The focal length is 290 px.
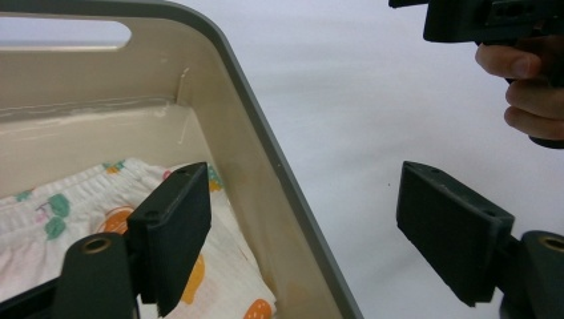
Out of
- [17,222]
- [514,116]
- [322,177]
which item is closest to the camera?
[17,222]

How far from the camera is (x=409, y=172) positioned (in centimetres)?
9.4

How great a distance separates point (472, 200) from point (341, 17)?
0.444 m

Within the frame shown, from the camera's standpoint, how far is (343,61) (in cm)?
39.8

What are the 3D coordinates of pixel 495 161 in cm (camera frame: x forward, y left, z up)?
(42.5, -31.6, -0.3)

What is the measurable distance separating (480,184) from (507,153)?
0.116 m

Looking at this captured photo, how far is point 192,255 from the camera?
0.084 metres

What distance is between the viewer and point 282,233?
0.178 metres

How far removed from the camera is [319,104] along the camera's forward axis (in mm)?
339

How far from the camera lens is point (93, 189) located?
181 millimetres

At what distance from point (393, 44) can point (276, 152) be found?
15.89 inches

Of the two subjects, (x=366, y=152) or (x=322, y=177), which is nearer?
(x=322, y=177)

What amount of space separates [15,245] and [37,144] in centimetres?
8.2

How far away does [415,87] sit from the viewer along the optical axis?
1.441 ft

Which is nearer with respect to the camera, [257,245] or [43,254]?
[43,254]

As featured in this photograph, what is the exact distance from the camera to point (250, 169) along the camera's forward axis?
7.71 inches

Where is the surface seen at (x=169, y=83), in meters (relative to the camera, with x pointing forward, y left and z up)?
(0.245, 0.096, 0.065)
